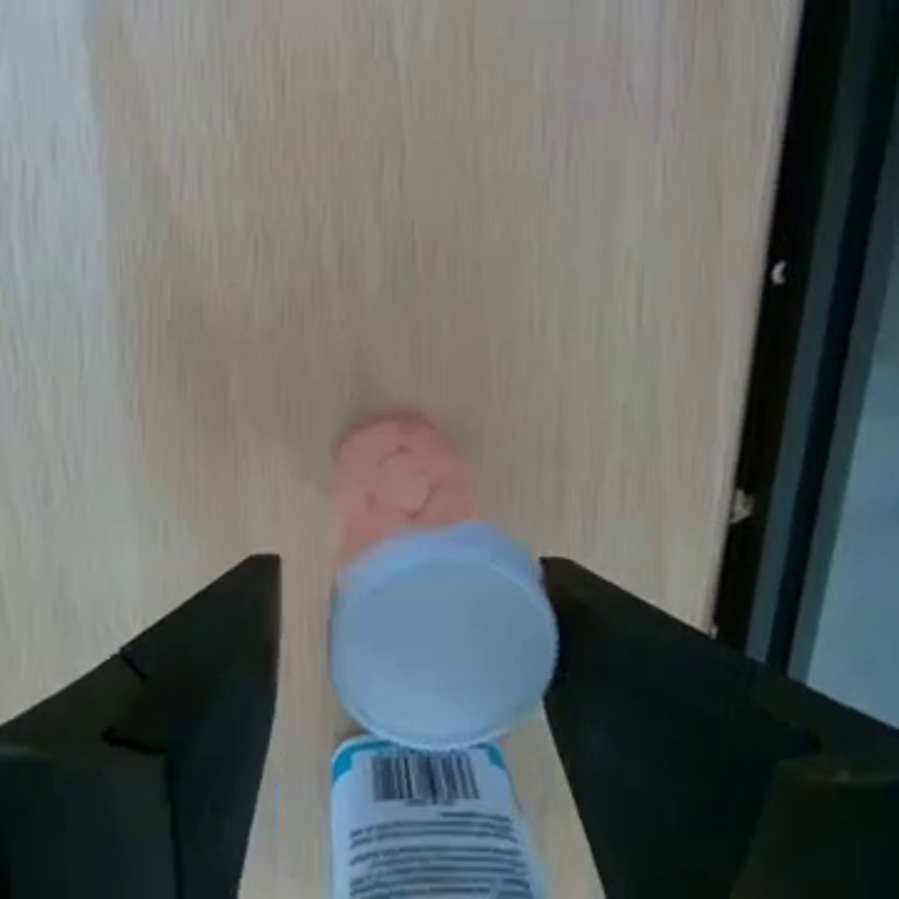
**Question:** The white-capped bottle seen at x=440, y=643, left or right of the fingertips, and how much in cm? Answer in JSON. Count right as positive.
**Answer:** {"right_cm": 0.2}

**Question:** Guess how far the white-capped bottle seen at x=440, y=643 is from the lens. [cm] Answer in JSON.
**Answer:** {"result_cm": 9.2}

